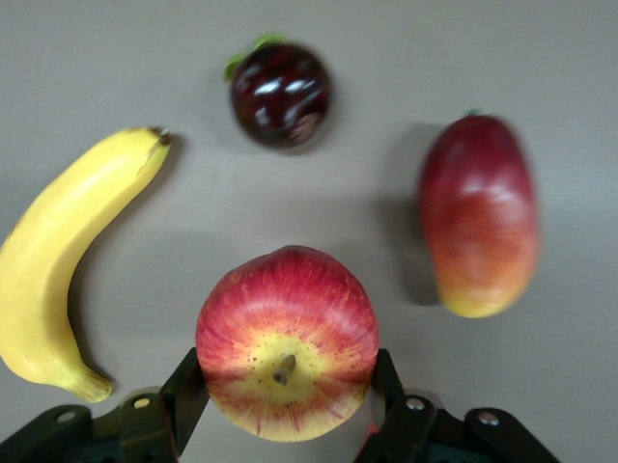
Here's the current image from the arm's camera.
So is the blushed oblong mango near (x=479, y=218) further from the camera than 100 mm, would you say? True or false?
true
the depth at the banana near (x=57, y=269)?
231 mm
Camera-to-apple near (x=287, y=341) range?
130 mm
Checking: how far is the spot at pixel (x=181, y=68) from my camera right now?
245 mm
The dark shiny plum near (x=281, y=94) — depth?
201 mm
